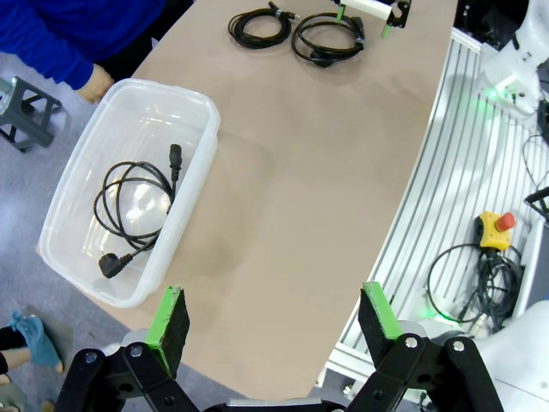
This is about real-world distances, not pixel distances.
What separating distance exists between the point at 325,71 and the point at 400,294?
1.621 ft

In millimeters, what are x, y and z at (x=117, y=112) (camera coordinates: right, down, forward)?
(-269, -173, 473)

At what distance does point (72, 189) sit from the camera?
0.44 m

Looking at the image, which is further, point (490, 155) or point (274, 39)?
point (490, 155)

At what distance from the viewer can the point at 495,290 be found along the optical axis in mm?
609

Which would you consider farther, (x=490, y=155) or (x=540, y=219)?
(x=490, y=155)

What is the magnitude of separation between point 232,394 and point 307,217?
3.818 feet

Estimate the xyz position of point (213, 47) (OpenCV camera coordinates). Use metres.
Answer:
(-0.127, -0.349, 0.590)

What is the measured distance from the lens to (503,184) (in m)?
0.67

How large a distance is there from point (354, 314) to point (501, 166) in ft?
1.84

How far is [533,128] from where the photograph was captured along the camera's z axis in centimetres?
68.5

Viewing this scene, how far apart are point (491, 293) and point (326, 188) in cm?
50.6

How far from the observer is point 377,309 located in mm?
113

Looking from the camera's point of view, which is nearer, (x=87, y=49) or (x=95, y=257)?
(x=95, y=257)

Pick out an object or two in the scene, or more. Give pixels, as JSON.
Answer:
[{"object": "clear bin", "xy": [198, 172]}]

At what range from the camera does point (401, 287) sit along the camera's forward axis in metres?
0.63

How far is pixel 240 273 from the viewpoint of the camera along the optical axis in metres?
0.49

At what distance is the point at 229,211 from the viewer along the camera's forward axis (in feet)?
1.69
